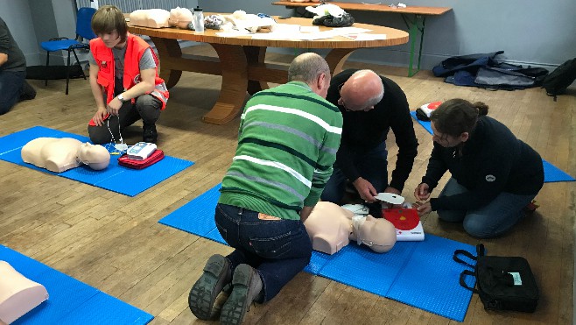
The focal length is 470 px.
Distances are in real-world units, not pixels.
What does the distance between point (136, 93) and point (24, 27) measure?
285cm

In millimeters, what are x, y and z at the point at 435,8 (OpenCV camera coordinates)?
(1629, -1702, 5238)

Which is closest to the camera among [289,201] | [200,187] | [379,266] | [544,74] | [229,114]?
[289,201]

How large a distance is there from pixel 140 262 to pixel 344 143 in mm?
1103

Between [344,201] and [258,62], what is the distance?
1.91m

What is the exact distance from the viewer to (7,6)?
4844 mm

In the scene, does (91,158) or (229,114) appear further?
(229,114)

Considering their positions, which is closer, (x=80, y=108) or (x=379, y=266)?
(x=379, y=266)

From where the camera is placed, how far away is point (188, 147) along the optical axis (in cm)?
322

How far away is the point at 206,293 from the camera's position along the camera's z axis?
1545 millimetres

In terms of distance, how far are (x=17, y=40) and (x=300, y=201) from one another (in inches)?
184

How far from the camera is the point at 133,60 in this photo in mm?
3012

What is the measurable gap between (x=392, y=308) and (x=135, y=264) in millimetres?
1044

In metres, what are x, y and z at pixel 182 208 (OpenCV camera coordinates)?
(-0.53, 0.23, 2.39)

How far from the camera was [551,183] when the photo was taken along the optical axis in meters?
2.69

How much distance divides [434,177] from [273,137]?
3.50 ft

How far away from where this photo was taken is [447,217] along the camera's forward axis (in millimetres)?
2309

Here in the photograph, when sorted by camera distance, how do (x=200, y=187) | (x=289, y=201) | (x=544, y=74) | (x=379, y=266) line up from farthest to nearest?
(x=544, y=74) → (x=200, y=187) → (x=379, y=266) → (x=289, y=201)

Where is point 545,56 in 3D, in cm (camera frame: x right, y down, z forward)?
(272, -112, 500)

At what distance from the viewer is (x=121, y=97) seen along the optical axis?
3055mm

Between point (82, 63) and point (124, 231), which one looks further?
point (82, 63)

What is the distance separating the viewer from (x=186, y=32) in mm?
3455

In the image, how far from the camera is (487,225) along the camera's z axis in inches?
84.2
